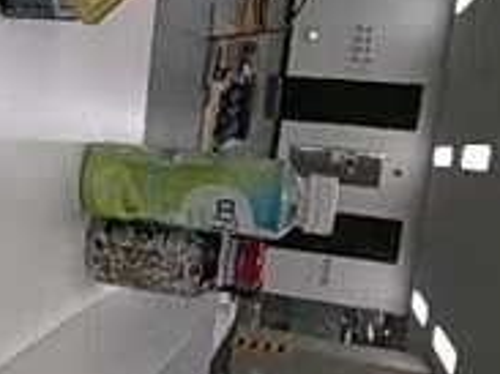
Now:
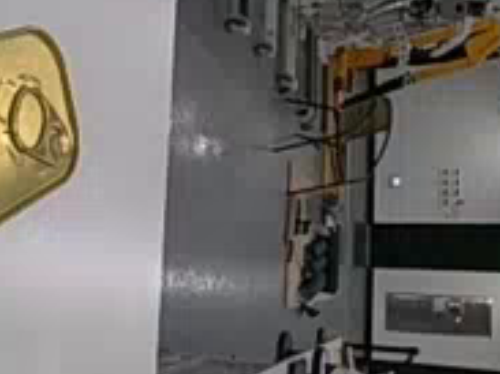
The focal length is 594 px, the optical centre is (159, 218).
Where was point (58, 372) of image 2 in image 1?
[97, 127]
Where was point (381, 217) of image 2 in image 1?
[294, 70]
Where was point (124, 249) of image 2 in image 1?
[131, 50]
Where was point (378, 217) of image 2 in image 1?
[291, 69]
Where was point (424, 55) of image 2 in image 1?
out of view
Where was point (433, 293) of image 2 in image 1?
[332, 146]
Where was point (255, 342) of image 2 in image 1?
hidden
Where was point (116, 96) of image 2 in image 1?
out of view
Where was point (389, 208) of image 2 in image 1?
[302, 62]
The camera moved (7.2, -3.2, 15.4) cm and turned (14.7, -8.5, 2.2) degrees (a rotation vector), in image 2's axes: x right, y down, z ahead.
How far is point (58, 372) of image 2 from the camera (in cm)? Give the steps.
In image 1: (97, 127)
Lens distortion: small
Corrected for the turn = (97, 127) rotated by (-14.7, 8.5, -2.2) degrees = (185, 281)
Disparity in x = 185 - 58 = 127 px
Pixels from centre = 185 - 159 = 26 px
Depth = (focal length · move right - pixels from centre · move ahead) / disparity = (594 · 7.2 - 26 · 15.4) / 127 = (4276.8 - 400.4) / 127 = 3876.4 / 127 = 30.5 cm
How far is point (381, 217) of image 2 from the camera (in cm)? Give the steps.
In image 1: (294, 70)
Lens distortion: small
Corrected for the turn = (294, 70) rotated by (-14.7, 8.5, -2.2) degrees = (382, 216)
Disparity in x = 382 - 381 = 1 px, too small to triangulate
Estimated depth ≈ 701.0 cm
